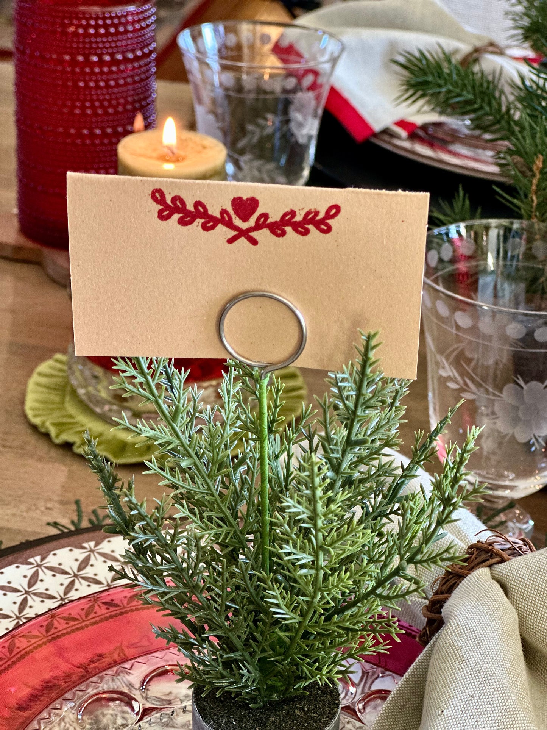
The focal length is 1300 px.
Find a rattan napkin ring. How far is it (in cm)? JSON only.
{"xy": [462, 570], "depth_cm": 37.1}
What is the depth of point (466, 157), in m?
0.65
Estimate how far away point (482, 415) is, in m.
0.46
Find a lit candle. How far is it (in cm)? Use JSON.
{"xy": [171, 154], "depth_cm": 53.3}
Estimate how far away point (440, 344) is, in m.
0.46
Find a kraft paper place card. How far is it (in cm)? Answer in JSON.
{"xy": [237, 252], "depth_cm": 33.0}
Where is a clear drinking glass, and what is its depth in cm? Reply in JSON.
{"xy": [260, 93], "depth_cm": 65.4}
